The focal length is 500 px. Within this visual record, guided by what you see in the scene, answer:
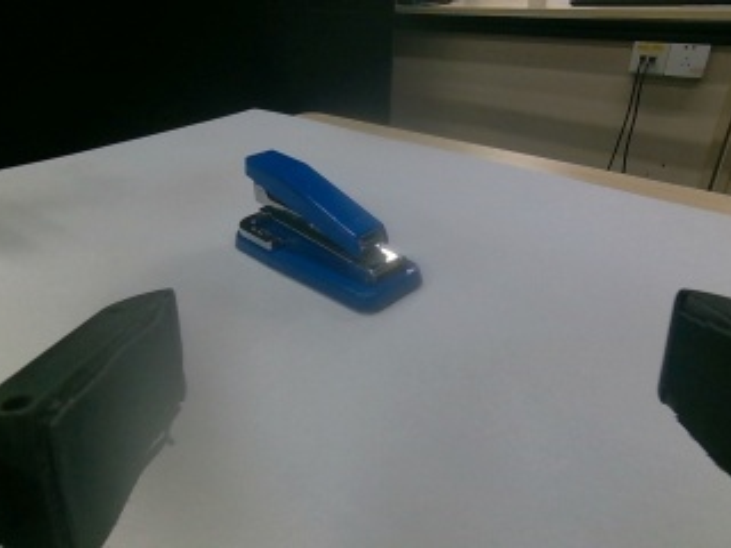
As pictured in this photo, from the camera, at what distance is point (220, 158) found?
50.5 cm

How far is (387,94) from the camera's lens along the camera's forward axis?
1395 mm

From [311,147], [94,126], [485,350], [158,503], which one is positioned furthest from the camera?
[94,126]

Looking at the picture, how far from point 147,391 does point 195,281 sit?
238mm

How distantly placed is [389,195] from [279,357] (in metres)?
0.21

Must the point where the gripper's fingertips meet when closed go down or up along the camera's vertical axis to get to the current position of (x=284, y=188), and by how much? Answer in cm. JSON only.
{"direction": "up", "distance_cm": 6.1}

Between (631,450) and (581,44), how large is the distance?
1.41 metres

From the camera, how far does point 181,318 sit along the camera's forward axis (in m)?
0.27

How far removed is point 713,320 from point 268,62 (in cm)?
107.1

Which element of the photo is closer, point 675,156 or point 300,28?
point 300,28

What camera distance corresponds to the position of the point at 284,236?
0.32 meters

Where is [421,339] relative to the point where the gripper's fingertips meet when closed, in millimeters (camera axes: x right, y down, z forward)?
(18, 24, 137)

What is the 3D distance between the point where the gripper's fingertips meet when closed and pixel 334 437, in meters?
0.11

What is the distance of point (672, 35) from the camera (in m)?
1.19

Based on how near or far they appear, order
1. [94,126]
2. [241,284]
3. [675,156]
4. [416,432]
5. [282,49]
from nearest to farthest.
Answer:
[416,432] → [241,284] → [94,126] → [282,49] → [675,156]

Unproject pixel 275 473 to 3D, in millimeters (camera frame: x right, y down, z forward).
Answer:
(-34, 75, 185)

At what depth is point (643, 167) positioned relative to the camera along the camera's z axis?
1.36 m

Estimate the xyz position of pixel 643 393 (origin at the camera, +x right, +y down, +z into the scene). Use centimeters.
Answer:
(12.0, 5.2, 21.0)

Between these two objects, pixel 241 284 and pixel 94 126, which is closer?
pixel 241 284

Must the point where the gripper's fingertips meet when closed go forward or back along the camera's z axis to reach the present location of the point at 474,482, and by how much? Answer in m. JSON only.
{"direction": "forward", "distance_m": 0.066}

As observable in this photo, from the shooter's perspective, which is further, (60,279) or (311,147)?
(311,147)

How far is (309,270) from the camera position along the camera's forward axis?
293 millimetres

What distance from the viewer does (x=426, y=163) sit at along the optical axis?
18.62 inches

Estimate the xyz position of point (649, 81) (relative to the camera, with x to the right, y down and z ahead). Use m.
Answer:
(0.737, -0.500, 1.265)

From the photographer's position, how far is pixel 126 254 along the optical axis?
0.34 m

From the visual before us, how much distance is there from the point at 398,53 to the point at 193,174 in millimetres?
1369

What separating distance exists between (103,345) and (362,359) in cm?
17.4
